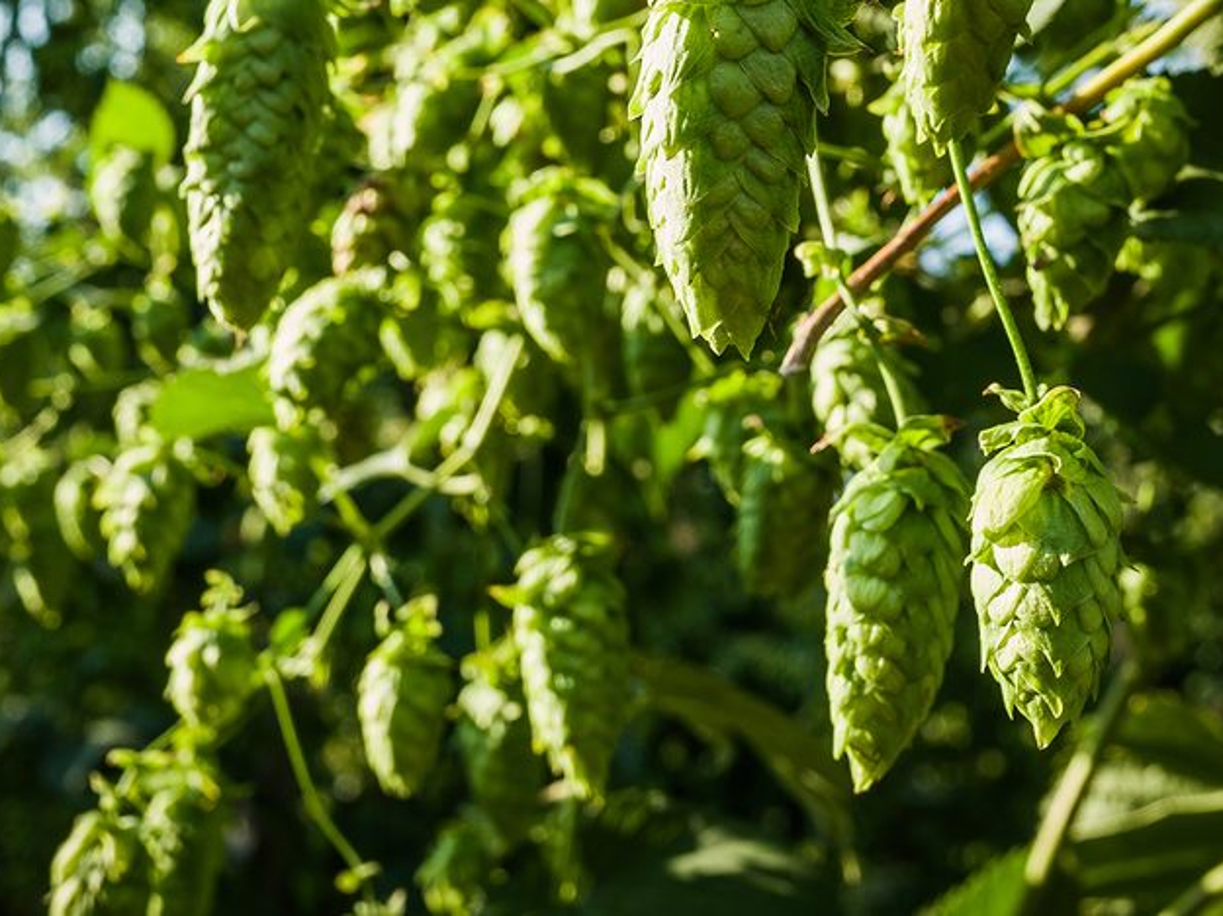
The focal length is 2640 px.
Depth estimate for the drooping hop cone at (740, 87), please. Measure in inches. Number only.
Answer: 9.9
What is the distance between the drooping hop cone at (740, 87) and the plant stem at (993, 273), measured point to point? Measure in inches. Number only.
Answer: 1.8
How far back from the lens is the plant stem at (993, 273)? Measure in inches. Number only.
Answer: 11.2
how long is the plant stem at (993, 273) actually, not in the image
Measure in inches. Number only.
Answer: 1.1
